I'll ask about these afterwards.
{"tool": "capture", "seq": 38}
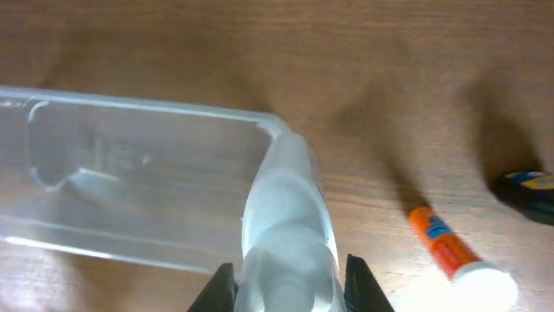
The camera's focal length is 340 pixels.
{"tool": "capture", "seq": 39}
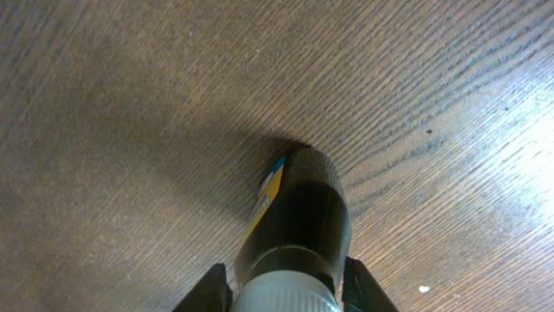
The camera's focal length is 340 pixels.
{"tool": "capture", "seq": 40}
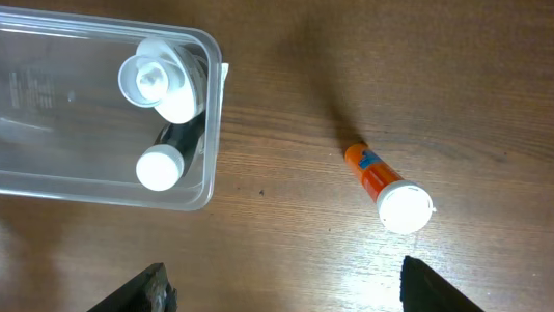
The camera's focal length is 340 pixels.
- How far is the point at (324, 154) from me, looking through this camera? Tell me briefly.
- I'd estimate 350 millimetres.
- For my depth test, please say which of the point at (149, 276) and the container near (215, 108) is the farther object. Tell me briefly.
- The container near (215, 108), by depth.
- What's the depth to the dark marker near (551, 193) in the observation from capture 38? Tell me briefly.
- It's about 263 millimetres away.
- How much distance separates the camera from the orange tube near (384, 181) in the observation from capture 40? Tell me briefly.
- It's about 241 millimetres away.
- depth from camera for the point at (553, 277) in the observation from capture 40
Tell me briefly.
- I'd say 390 millimetres.
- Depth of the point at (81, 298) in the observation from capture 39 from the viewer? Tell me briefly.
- I'd estimate 213 millimetres.
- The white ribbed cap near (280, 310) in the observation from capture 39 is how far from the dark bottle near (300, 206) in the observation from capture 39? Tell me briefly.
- Just about 43 millimetres.
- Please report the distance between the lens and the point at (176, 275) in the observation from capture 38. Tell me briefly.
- It's 389 millimetres away.
